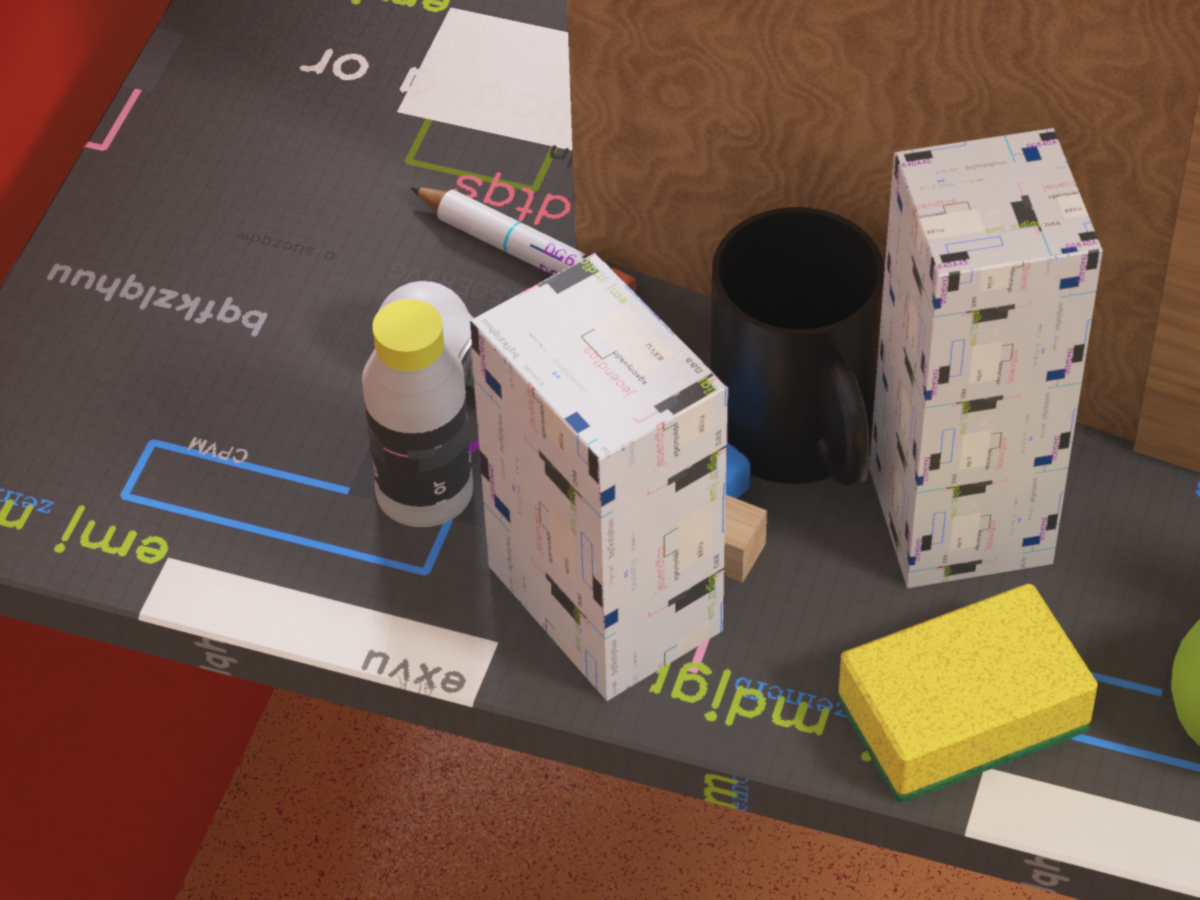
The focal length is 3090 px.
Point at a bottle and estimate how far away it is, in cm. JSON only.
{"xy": [417, 417], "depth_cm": 133.9}
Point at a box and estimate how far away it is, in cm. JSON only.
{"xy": [980, 354], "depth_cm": 125.4}
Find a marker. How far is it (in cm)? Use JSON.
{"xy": [506, 232], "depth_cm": 149.3}
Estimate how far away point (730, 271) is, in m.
1.384
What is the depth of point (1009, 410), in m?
1.287
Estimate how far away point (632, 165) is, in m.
1.439
